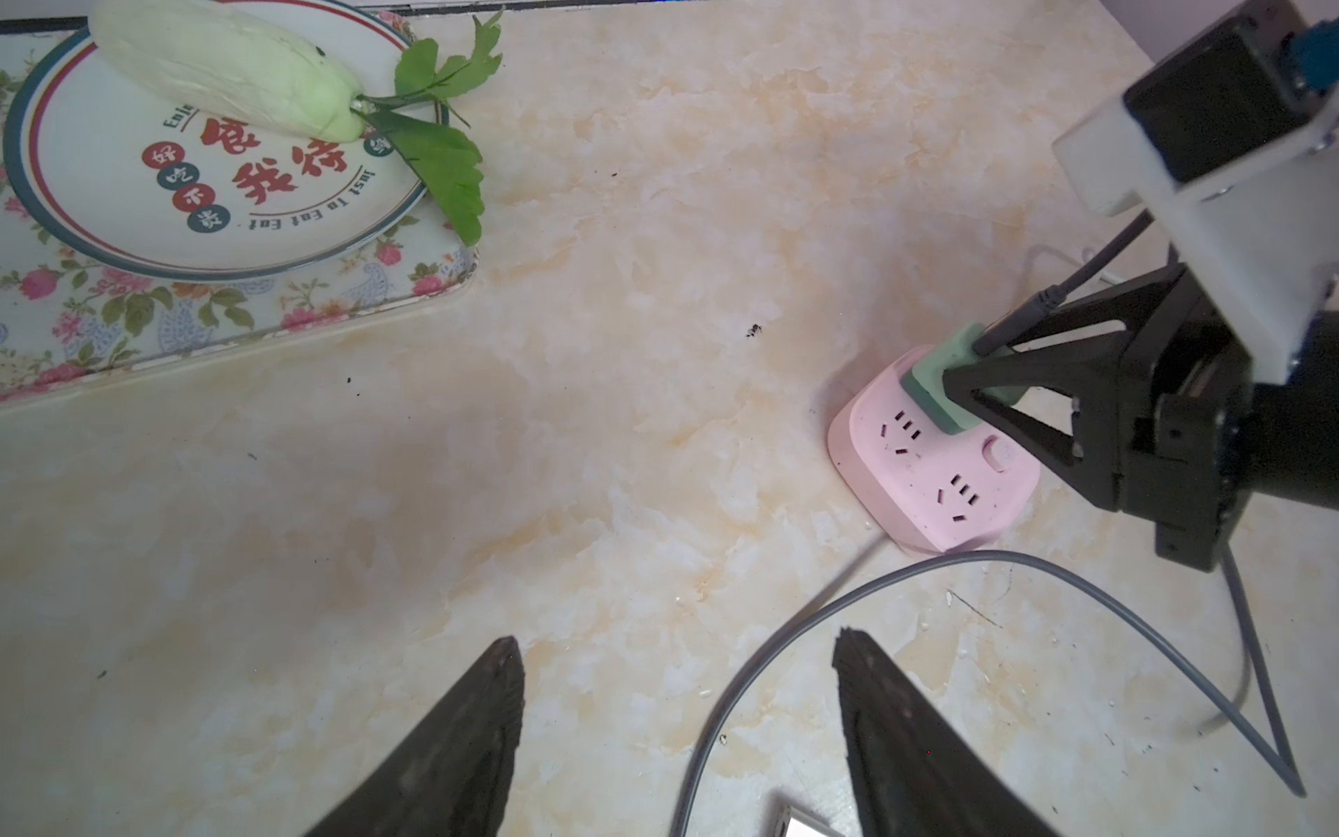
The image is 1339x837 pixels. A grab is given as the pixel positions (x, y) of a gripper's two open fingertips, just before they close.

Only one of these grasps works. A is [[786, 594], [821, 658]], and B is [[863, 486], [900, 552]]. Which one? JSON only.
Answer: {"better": "A", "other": "finger_hits_object"}

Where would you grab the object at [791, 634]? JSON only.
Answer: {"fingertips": [[829, 573], [857, 626]]}

